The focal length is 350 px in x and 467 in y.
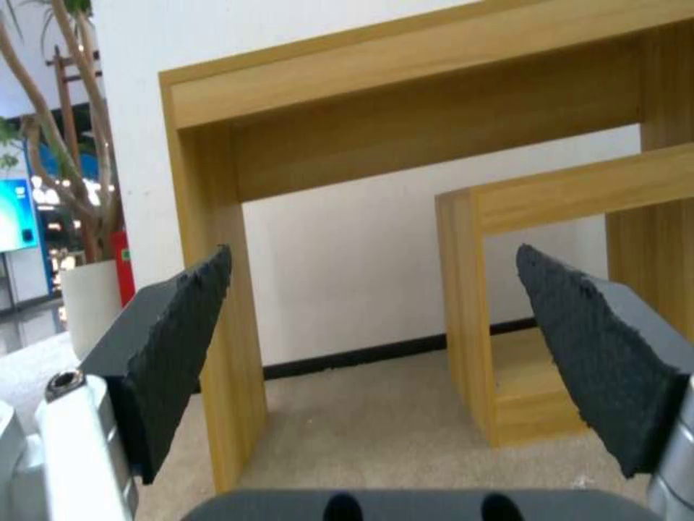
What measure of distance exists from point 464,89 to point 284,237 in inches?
29.63

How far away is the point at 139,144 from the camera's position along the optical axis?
1.355 m

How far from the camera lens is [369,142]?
106.1 centimetres

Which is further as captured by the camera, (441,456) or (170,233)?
(170,233)

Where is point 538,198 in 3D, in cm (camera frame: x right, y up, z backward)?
(42.2, 9.8, -76.0)

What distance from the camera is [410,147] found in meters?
1.061

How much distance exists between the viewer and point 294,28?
1.311 m

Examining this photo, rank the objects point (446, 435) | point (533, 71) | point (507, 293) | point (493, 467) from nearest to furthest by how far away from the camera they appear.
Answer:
point (493, 467) → point (446, 435) → point (533, 71) → point (507, 293)

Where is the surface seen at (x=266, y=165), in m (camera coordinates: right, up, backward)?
(-0.250, 0.216, -1.083)

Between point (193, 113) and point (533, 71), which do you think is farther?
point (533, 71)

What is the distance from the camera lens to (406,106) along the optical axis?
1.044 metres

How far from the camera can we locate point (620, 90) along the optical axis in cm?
102.7

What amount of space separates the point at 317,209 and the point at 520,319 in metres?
0.842

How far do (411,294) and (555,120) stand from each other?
64.4cm

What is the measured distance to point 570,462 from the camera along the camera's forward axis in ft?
2.305

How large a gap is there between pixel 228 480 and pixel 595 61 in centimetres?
131.7

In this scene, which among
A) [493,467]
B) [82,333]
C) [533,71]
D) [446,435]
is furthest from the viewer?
[82,333]

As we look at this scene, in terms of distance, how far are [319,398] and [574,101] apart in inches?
41.56

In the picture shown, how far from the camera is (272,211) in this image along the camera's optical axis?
1366 mm

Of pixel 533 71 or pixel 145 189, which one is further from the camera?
pixel 145 189

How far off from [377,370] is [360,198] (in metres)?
0.493

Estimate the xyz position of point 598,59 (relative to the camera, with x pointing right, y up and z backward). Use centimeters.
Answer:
(73.9, 43.6, -101.4)

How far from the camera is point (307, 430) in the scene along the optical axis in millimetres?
1001
